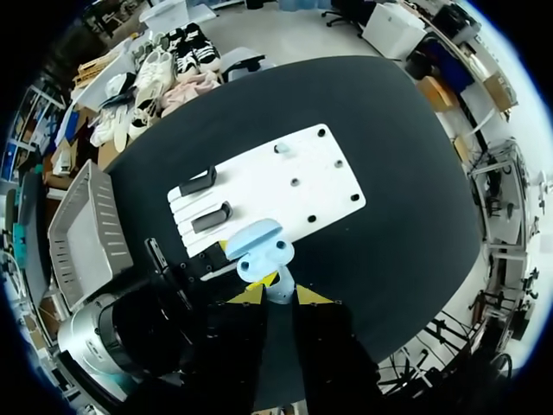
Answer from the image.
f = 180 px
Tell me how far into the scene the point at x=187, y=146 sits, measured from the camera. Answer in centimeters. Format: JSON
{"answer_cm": 28.1}
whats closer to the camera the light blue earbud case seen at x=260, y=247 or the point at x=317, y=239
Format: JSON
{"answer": "light blue earbud case seen at x=260, y=247"}
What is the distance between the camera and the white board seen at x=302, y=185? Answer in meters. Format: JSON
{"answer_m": 0.275}
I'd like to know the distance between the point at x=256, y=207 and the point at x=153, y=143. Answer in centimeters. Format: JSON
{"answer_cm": 25.8}
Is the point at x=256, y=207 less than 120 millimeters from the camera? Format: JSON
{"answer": false}
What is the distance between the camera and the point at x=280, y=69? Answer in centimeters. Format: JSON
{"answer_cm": 29.6}
